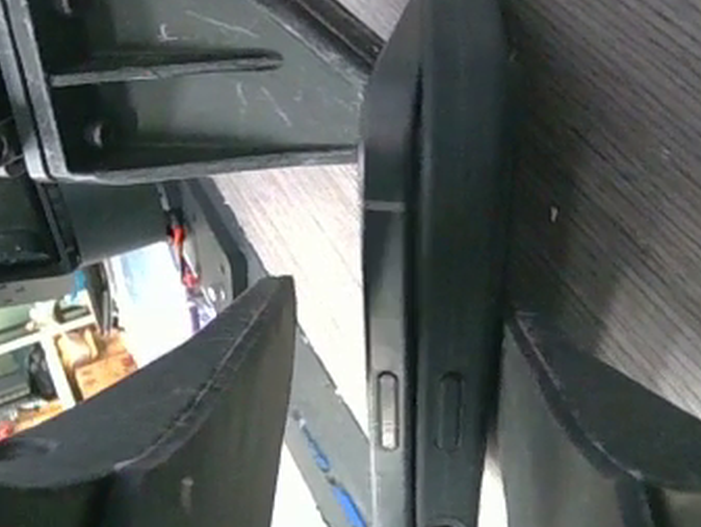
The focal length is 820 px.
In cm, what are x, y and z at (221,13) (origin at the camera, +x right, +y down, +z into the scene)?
(-2.7, -5.2, 16.8)

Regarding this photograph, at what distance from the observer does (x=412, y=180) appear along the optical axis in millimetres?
116

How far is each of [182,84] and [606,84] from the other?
90 millimetres

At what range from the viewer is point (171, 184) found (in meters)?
0.451

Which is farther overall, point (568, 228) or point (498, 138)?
point (568, 228)

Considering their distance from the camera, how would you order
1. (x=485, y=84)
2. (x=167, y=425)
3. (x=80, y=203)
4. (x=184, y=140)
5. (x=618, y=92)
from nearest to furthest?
(x=167, y=425)
(x=485, y=84)
(x=618, y=92)
(x=184, y=140)
(x=80, y=203)

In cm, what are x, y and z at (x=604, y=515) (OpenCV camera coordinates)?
(1.9, 1.9, 6.1)

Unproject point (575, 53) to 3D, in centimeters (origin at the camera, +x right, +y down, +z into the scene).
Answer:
(4.1, -3.8, 14.4)

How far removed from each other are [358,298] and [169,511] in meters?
0.216

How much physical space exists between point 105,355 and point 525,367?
446.7cm

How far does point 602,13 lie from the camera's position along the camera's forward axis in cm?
13.5

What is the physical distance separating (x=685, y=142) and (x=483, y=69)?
0.041 meters

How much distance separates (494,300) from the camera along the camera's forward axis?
0.123 m

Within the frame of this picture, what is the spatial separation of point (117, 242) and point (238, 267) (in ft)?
0.278

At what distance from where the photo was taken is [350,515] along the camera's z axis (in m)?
0.369

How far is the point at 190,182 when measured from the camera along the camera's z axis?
0.434 meters

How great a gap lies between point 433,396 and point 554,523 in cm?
5.5

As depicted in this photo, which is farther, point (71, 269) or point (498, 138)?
point (71, 269)

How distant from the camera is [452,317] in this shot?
123 mm

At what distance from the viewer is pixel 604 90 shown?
0.463ft

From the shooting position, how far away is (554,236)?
0.554 feet

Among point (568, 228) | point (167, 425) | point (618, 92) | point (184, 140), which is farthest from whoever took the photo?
point (184, 140)

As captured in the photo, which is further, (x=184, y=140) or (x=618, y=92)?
(x=184, y=140)
